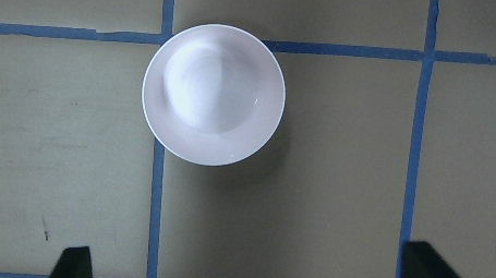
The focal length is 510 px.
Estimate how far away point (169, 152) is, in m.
0.47
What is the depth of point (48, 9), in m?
0.46
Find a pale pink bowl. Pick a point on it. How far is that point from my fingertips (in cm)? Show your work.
Where the fingertips would meet: at (242, 255), depth ≈ 16.0 cm
Pale pink bowl: at (214, 94), depth ≈ 46.3 cm
Forward = object depth − fingertip depth = 46.3 − 16.0 = 30.3 cm
Right of the fingertips ≈ -0.3 cm
Down from the fingertips ≈ -3.9 cm
Straight-line distance = √(forward² + right² + down²) = √(30.3² + (-0.3)² + (-3.9)²) = 30.6 cm
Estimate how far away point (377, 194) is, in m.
0.48
